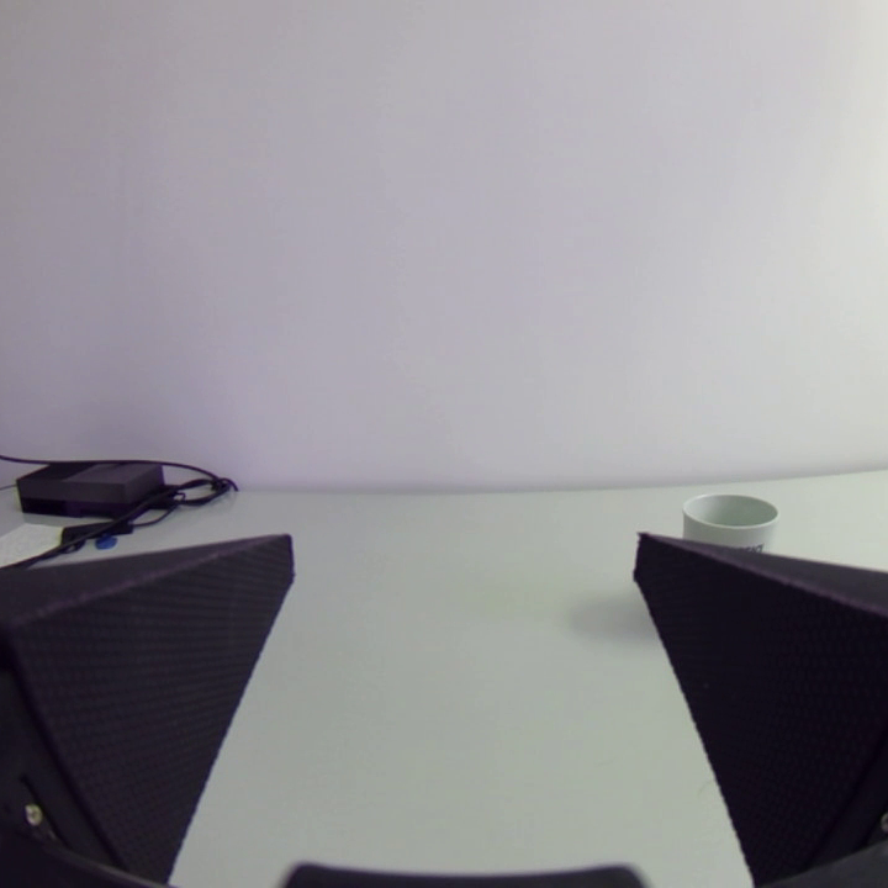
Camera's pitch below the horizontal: 13 degrees
